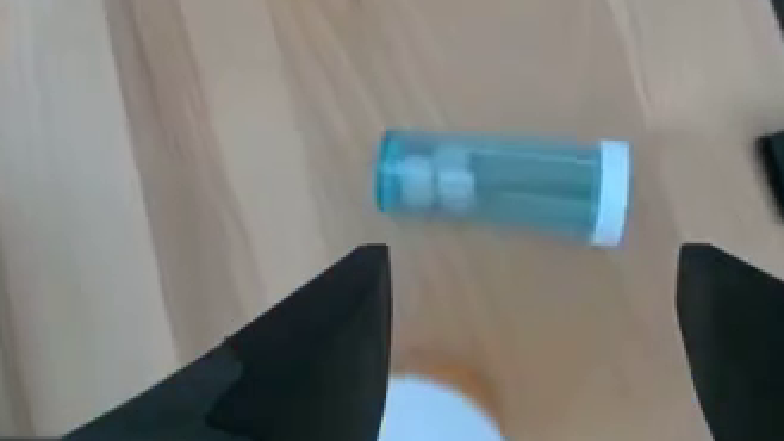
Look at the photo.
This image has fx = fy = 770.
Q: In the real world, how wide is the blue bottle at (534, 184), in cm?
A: ~2.3 cm.
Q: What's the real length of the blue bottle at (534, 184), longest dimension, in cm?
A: ~6.2 cm.
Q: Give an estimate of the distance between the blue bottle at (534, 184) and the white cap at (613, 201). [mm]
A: ~19 mm.
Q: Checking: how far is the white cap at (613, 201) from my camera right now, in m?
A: ~0.185 m.
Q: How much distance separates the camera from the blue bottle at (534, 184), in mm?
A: ~188 mm.
